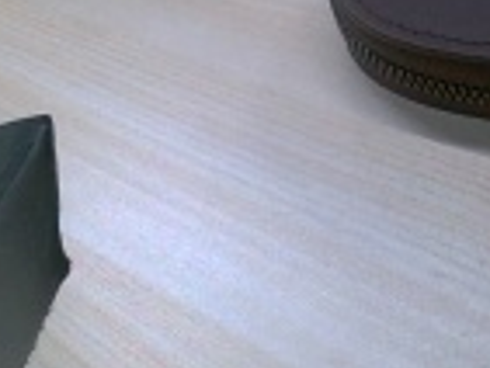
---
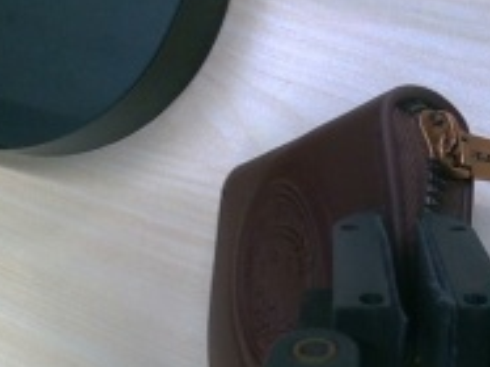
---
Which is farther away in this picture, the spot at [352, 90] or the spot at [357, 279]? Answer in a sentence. The spot at [352, 90] is further away.
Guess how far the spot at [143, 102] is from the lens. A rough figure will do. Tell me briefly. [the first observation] 8 inches, roughly.
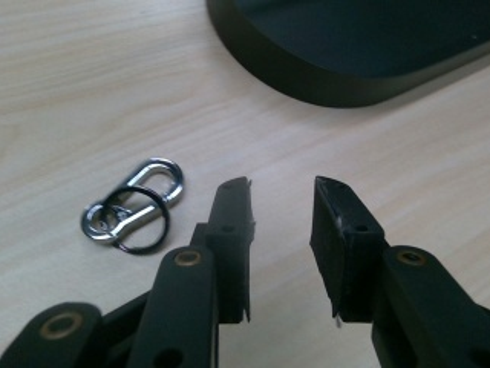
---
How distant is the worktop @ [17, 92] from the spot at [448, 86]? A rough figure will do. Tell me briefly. Around 10 inches, point to point.
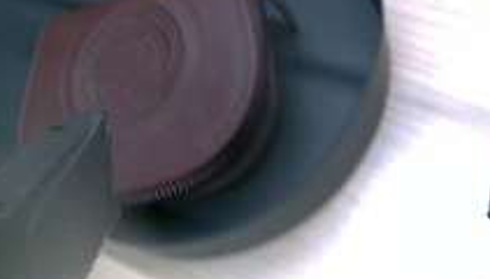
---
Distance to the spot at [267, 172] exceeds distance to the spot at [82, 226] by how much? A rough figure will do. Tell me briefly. 4 inches more distance.
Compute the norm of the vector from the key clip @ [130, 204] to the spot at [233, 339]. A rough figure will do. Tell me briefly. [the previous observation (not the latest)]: About 3 inches, straight-line.
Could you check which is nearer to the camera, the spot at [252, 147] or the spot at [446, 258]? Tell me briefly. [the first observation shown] The spot at [446, 258], by the look of it.
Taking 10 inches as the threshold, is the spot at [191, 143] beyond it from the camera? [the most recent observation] No.
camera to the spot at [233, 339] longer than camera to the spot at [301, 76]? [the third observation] No.
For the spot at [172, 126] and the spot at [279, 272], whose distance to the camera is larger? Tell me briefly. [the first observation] The spot at [172, 126].
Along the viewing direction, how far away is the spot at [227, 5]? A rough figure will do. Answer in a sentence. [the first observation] It's roughly 8 inches from the lens.
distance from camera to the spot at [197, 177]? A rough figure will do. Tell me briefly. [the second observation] Looks like 9 inches.
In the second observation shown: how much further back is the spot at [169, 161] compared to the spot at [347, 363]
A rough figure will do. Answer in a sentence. I'd say 6 inches.
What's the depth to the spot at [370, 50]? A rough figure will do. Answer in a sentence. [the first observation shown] The depth is 7 inches.
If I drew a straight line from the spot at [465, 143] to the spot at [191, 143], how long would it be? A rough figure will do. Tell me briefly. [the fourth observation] Roughly 4 inches in a straight line.
